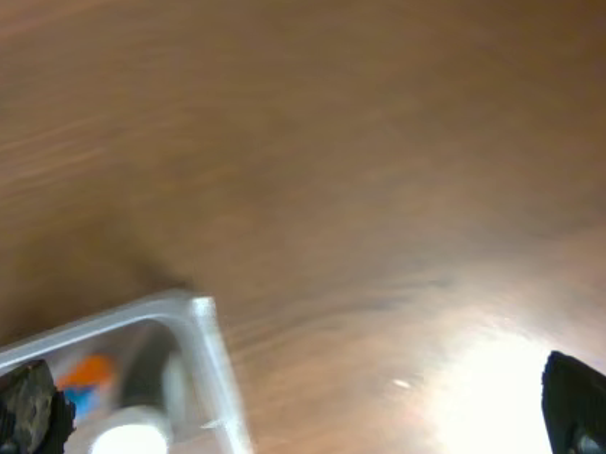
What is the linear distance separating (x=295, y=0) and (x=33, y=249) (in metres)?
0.256

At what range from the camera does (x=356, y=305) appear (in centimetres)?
35.2

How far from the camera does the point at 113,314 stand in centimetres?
33.2

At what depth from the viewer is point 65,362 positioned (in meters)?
0.331

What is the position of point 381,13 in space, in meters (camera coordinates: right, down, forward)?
(0.056, -0.154, 0.336)

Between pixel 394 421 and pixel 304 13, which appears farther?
pixel 394 421

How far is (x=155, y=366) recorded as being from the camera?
284mm

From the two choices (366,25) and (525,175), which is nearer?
(366,25)

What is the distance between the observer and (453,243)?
0.356 meters

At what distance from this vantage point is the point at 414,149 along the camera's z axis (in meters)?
0.347

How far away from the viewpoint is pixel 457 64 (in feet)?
1.134

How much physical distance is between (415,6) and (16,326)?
14.47 inches

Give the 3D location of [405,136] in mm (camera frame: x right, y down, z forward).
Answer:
(75, -66, 346)

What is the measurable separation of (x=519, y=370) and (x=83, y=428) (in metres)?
0.330

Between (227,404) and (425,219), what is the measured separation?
0.200 m

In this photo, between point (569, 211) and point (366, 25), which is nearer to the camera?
point (366, 25)

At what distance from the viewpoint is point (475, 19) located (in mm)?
344

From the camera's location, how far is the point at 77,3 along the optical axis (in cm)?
31.2

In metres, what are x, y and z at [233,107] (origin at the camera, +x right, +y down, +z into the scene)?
(-0.049, -0.085, 0.330)

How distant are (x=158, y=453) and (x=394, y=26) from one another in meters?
0.310
